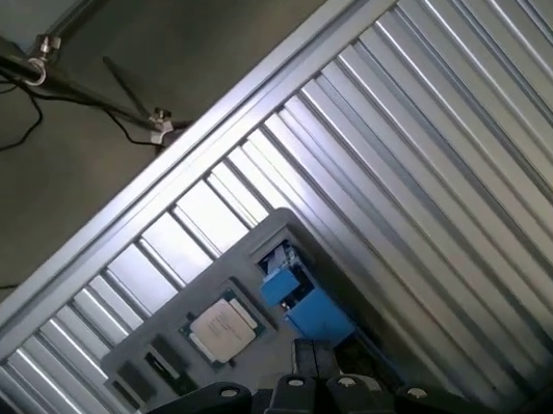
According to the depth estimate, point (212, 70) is 1148 mm from the camera.
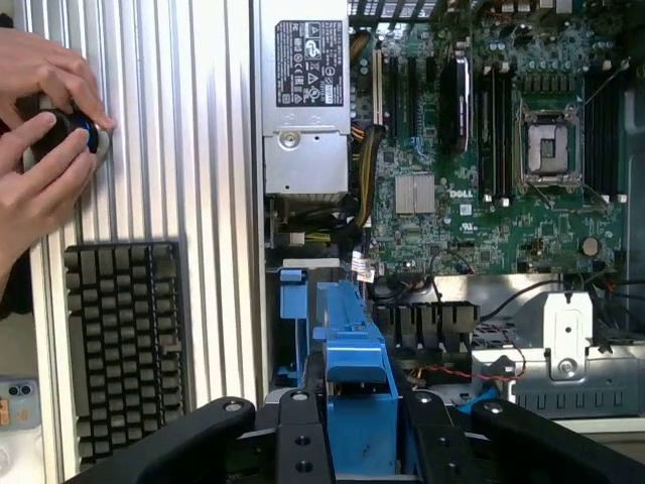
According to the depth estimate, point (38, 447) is 577 mm from the camera.
